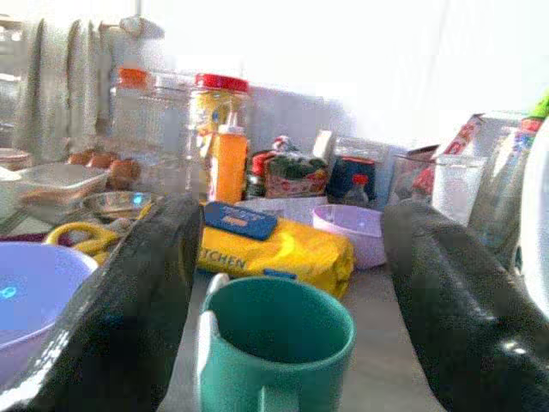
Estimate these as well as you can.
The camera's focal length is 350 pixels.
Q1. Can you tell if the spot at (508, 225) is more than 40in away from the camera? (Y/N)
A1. N

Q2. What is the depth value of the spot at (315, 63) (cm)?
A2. 64.2cm

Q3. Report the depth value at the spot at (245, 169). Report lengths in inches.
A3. 20.9in

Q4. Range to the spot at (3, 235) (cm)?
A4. 37.0cm

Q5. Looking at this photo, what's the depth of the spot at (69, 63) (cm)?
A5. 85.9cm

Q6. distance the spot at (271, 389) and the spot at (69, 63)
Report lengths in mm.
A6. 973mm

